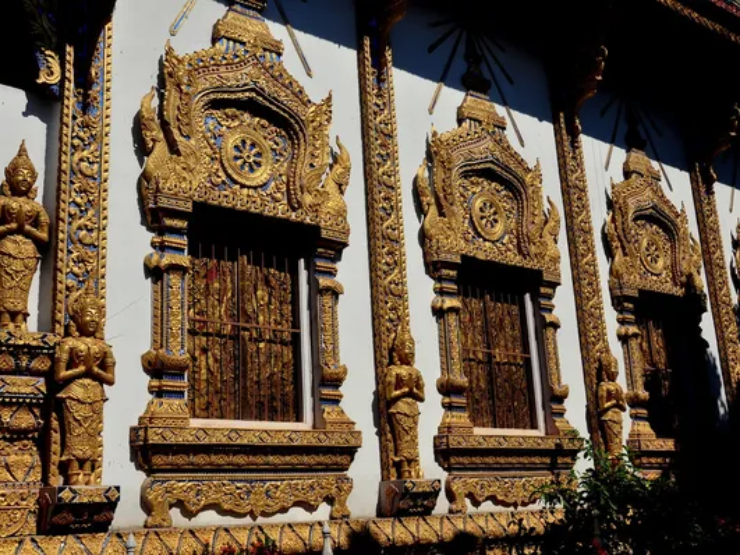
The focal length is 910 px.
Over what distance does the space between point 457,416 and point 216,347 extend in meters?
2.23

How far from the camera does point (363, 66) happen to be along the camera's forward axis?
25.9 feet

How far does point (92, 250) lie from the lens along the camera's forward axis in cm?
583

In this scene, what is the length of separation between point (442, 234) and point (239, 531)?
3.21 meters

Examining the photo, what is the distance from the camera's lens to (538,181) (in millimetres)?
8994

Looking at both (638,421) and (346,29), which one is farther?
(638,421)

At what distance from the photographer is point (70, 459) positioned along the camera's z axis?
5.38 m

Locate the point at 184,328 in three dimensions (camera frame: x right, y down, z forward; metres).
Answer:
(-1.27, 0.35, 6.20)

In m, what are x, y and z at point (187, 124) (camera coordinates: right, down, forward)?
(-1.32, -1.10, 6.54)

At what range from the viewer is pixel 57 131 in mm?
5924

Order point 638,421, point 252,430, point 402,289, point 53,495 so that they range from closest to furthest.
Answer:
1. point 53,495
2. point 252,430
3. point 402,289
4. point 638,421

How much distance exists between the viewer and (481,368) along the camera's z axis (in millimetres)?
8227

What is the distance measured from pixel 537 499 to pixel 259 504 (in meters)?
2.85

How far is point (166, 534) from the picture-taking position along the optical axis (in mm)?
5634

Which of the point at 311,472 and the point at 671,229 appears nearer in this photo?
the point at 311,472

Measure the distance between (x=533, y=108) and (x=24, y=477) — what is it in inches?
248

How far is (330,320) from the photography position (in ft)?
23.0

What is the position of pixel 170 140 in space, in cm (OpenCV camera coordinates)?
(-142, -98, 645)

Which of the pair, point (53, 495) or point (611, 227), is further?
point (611, 227)

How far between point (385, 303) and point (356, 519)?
5.65 ft

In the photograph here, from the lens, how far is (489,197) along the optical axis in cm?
861

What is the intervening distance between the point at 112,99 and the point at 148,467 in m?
2.53

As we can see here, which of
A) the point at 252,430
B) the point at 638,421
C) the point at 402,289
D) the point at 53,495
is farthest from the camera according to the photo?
the point at 638,421
